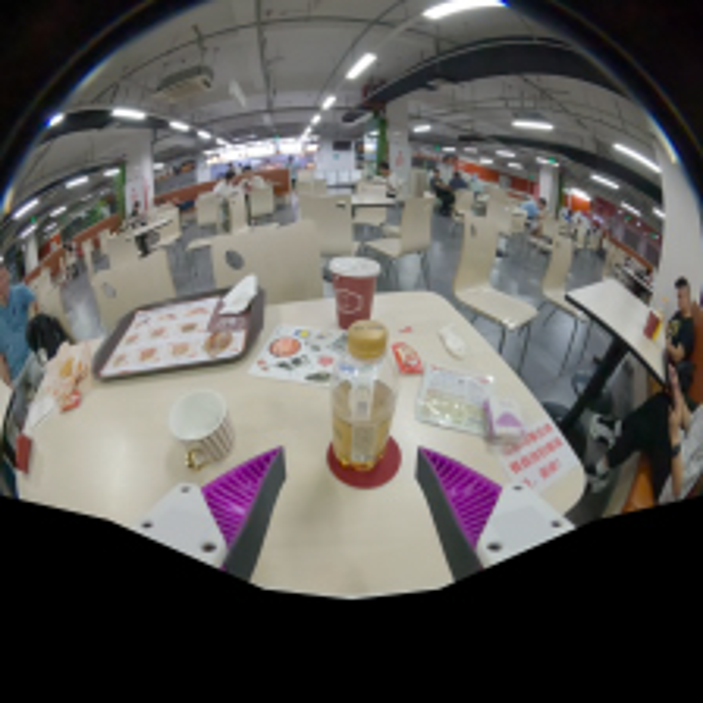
**What is the depth value of the spot at (397, 488)?
Options: 1.9 ft | 0.9 ft**
0.9 ft

**what depth is the spot at (258, 243) at
Options: 2.5 ft | 7.3 ft | 12.5 ft | 4.3 ft**
2.5 ft

**What distance separates the spot at (315, 142) from the camera?
Options: 4.7 ft | 19.0 ft | 9.5 ft | 2.4 ft**
19.0 ft

**How far into the scene is the spot at (368, 189), counting from the camera?
Options: 43.8 ft | 9.2 ft | 20.1 ft**
9.2 ft

